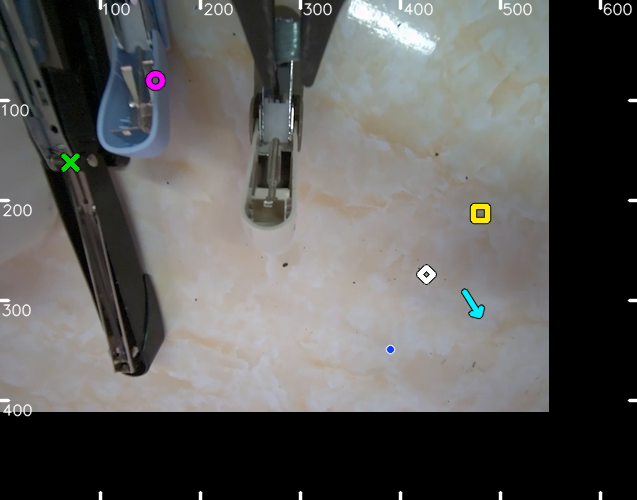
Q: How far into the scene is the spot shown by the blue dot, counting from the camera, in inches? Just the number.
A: 7.2
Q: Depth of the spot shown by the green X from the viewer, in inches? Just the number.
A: 5.0
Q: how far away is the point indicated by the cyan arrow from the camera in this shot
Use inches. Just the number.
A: 6.6
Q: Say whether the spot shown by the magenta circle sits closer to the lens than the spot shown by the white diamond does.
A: yes
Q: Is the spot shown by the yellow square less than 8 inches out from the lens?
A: yes
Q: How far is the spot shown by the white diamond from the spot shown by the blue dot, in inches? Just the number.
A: 2.7
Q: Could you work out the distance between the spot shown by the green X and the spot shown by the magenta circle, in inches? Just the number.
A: 2.5
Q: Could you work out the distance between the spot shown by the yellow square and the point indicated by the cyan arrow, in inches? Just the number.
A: 3.2
